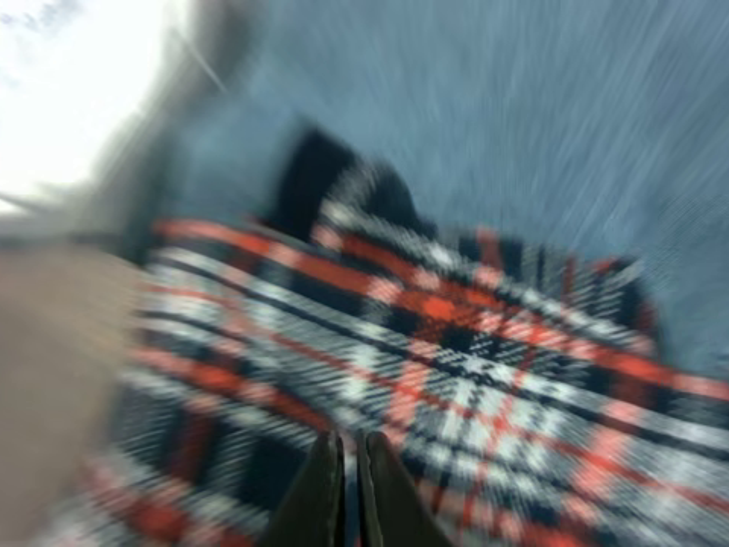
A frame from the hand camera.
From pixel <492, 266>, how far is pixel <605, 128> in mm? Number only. 53
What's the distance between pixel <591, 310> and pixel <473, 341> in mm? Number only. 33
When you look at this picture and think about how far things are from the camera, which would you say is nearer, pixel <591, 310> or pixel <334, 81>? pixel <591, 310>
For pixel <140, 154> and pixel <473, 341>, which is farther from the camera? pixel <140, 154>
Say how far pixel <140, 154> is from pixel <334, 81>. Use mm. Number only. 142
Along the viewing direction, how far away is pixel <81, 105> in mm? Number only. 256
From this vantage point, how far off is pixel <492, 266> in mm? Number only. 143
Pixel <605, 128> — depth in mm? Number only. 144
